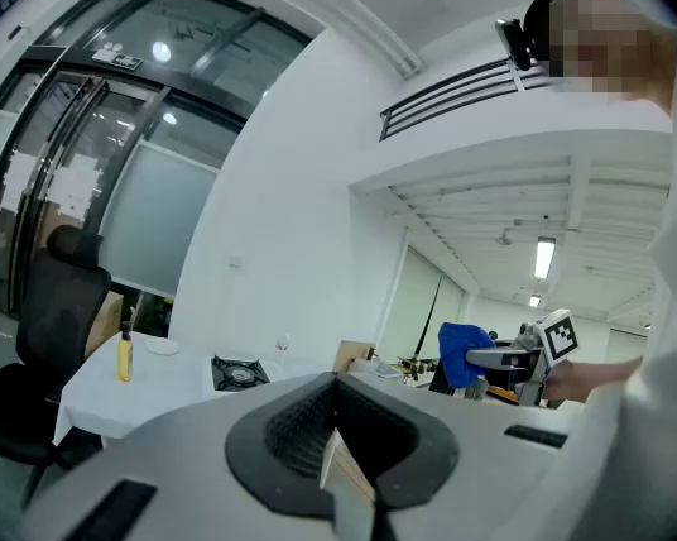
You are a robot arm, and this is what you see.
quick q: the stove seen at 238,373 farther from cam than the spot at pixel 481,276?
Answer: no
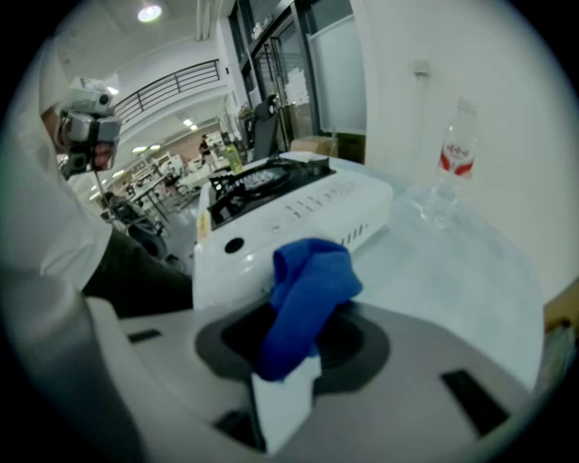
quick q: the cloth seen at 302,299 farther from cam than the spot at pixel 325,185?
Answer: no
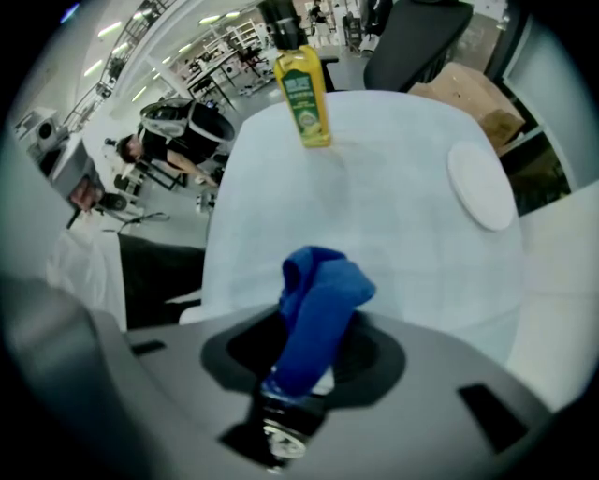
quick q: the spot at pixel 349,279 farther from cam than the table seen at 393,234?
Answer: no
